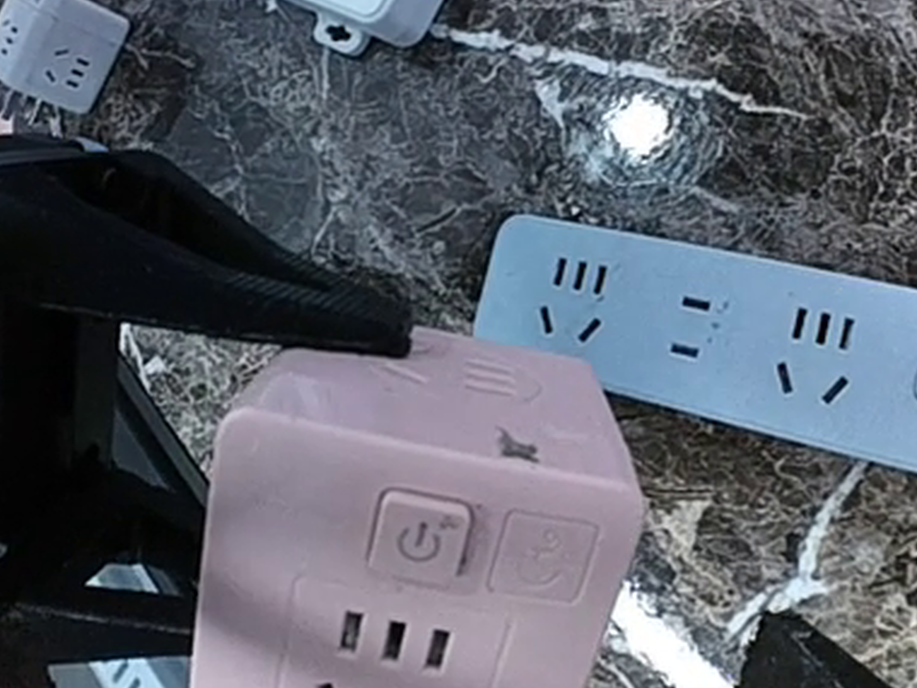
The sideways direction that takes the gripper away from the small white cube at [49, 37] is right.
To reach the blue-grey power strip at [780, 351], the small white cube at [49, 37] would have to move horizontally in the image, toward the right.
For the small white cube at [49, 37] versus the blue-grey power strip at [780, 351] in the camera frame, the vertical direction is up.
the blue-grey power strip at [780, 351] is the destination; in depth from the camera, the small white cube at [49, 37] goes closer
